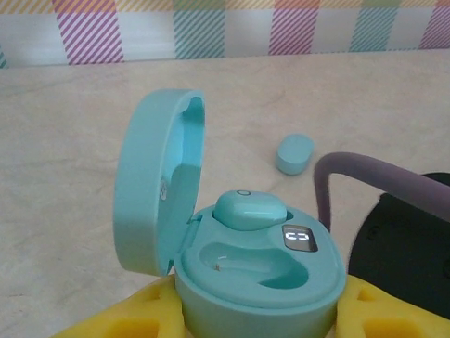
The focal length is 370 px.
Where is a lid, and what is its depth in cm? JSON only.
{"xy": [159, 169], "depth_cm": 6.3}
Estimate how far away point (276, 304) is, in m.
0.067
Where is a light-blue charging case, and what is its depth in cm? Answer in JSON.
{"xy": [260, 271], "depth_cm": 8.6}
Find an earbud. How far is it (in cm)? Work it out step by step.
Location: (241, 209)
Edge pixels: (213, 210), (287, 210)
Apparent span = 287 - 213 = 74 px
Physical span ≈ 2.1 cm
Depth = focal length · physical span / apparent span = 370 · 2.1 / 74 = 10.5 cm
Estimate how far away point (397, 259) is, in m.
0.121
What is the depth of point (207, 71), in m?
0.615
